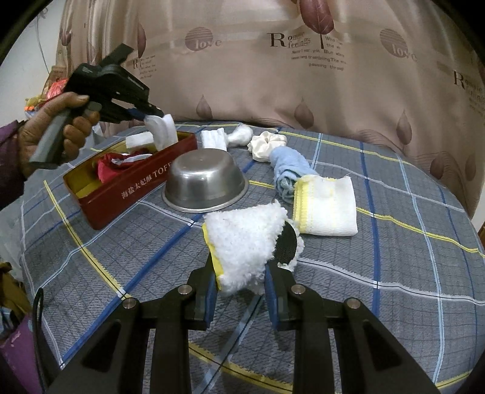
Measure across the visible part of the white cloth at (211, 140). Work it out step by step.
Actual size ≈ 4.4 cm
Edge pixels: (201, 141), (226, 139)
Size in the image = √((226 − 201)² + (141 − 139)²) = 25 px
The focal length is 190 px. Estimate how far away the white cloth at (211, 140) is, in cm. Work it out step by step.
Distance = focal length × actual size ÷ size in the image = 190 × 4.4 ÷ 25 = 33.4 cm
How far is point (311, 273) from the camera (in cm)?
15.0
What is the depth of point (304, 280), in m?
0.14
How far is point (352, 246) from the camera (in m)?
0.17
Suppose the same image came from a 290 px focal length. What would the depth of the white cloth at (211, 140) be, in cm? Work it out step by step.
Distance = focal length × actual size ÷ size in the image = 290 × 4.4 ÷ 25 = 51.0 cm
